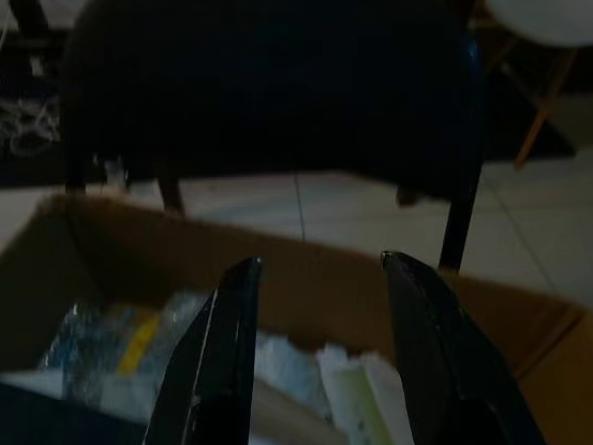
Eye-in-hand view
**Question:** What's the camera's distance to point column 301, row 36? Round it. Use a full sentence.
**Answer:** Seen from the camera, point column 301, row 36 lies at a depth of 16 in.

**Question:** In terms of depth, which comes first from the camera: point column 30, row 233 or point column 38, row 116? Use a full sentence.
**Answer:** Of the two, point column 30, row 233 and point column 38, row 116, the one nearest the camera is point column 30, row 233.

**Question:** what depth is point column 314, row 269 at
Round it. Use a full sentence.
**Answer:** From the viewpoint of this photo, point column 314, row 269 is 16 in away.

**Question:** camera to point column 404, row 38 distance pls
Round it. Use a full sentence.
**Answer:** Judging by eye, point column 404, row 38 is 15 in from the camera.

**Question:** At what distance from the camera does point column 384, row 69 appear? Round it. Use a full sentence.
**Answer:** Looking through the camera, point column 384, row 69 is about 16 in away.

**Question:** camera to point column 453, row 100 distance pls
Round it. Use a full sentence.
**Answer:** Measured from the camera, point column 453, row 100 is 16 in away.

